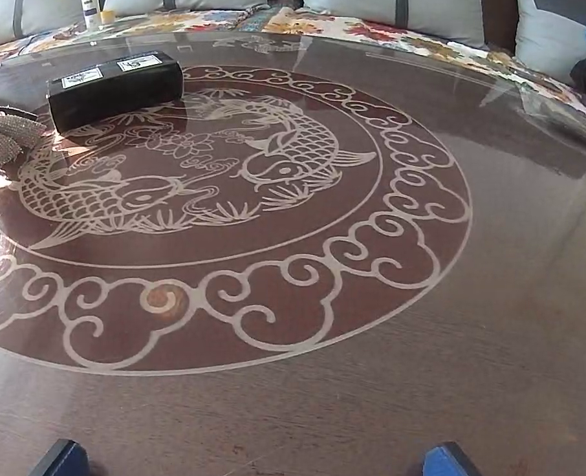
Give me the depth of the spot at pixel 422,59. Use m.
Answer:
0.485
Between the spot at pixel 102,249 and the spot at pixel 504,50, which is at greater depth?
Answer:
spot at pixel 504,50
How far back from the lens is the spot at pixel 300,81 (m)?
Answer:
0.344
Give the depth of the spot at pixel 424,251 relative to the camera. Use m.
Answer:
0.181
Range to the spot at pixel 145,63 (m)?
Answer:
0.281
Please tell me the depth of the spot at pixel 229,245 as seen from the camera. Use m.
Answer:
0.172
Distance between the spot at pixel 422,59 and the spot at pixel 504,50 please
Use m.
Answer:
0.948
